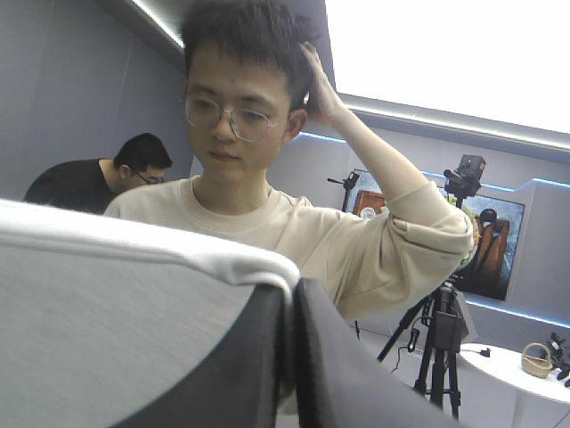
distance point (208, 90) and point (526, 354)
Use cm.
About 267.4 centimeters

dist point (277, 99) to point (354, 399), in cm?
About 55.1 centimeters

Point (526, 354) closer than 100 centimeters to the lens?
Nope

